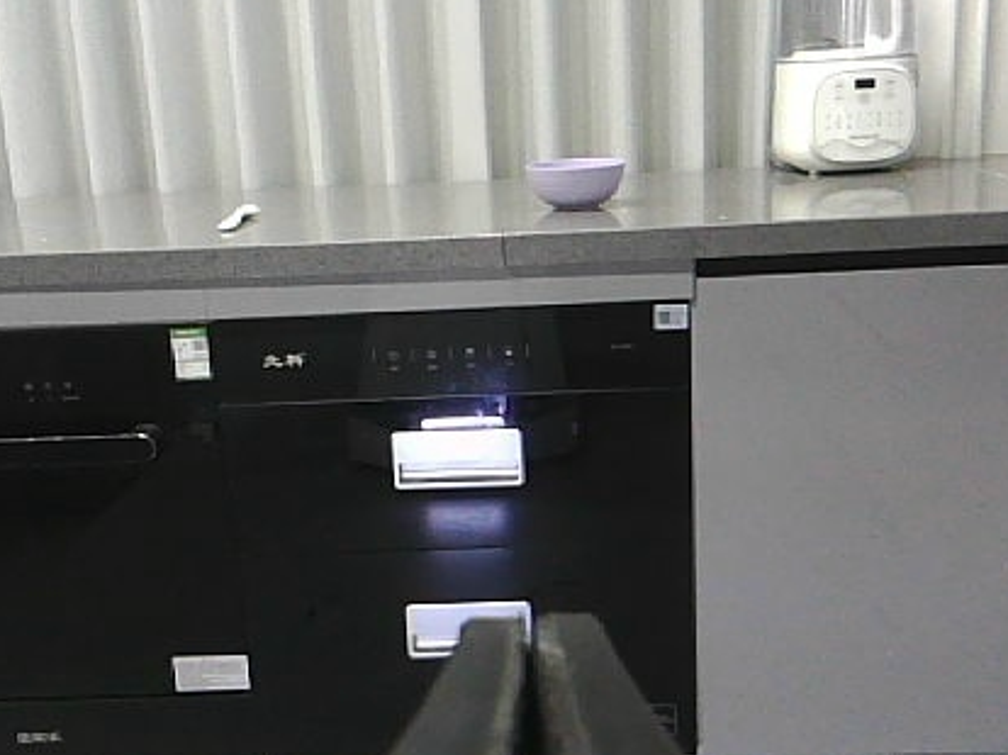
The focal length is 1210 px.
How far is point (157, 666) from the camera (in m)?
1.59
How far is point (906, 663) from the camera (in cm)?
155.9
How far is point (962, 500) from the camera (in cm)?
148.6
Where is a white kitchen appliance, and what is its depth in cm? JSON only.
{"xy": [843, 76], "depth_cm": 173.7}
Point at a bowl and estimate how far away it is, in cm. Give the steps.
Pixel: (573, 183)
Edges: (529, 183), (617, 183)
Span in the image = 617 − 529 = 88 px
Real span ≈ 11.3 cm
Distance = focal length × real span ÷ span in the image = 1210 × 11.3 ÷ 88 = 155.4 cm
